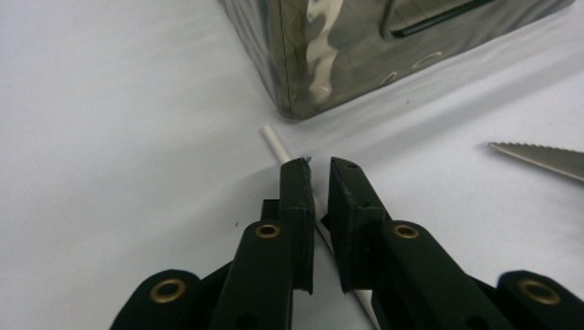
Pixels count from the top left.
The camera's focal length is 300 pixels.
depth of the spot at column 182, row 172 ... 11 centimetres.
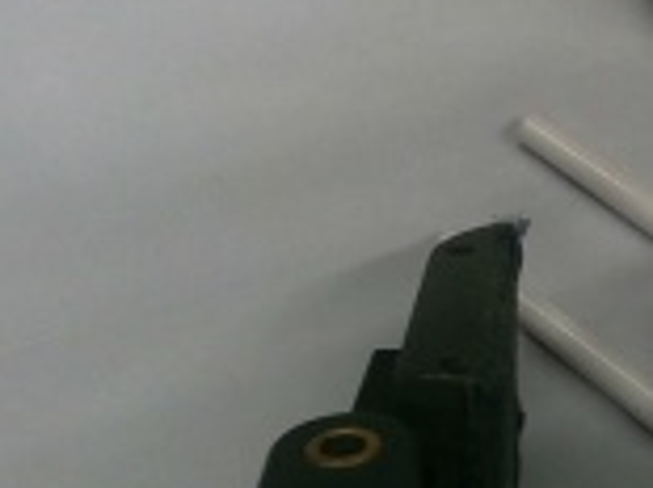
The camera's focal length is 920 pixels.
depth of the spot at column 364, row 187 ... 12 centimetres.
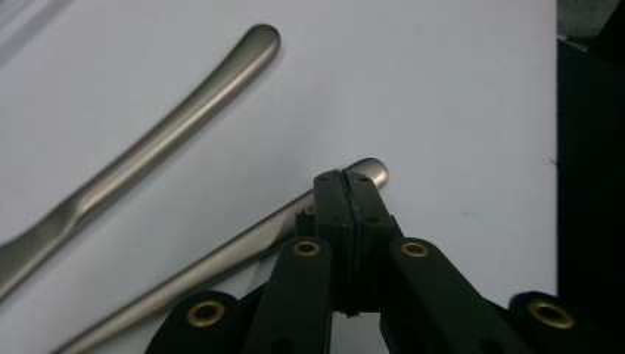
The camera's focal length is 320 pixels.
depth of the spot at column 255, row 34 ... 15 centimetres.
